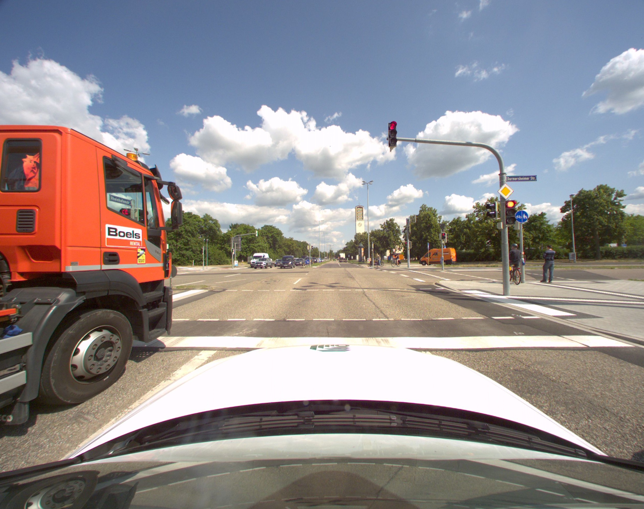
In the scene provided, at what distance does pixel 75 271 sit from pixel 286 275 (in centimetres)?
1537

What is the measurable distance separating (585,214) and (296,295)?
42771mm

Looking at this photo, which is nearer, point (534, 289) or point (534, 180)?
point (534, 180)

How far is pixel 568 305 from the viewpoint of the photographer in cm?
648

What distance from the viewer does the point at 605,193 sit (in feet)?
96.7

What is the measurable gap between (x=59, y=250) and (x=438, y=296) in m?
9.07

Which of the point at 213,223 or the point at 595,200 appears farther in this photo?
the point at 213,223

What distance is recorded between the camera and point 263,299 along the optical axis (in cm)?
827

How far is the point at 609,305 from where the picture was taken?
6.36 meters

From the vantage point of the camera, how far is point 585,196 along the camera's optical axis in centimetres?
3096

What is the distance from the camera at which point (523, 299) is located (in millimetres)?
7481

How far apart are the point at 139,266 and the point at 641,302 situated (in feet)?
38.8

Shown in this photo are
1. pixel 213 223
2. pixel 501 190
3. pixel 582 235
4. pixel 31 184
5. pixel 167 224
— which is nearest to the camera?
pixel 31 184

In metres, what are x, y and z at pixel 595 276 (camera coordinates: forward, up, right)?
(13.40, -1.27, 14.94)

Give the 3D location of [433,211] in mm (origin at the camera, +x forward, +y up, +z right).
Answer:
(55273, 9348, 24658)

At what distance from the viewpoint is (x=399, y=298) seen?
8.29 metres

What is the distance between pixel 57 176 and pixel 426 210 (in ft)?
199

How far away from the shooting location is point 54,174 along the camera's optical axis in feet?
7.77

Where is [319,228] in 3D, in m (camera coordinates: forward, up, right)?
(57.91, 5.93, -1.60)

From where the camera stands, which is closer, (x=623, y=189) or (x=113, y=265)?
(x=113, y=265)

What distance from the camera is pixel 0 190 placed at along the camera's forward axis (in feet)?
6.14

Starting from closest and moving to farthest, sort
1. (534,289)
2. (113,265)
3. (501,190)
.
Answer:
(113,265) < (501,190) < (534,289)

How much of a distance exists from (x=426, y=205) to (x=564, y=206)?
82.1ft
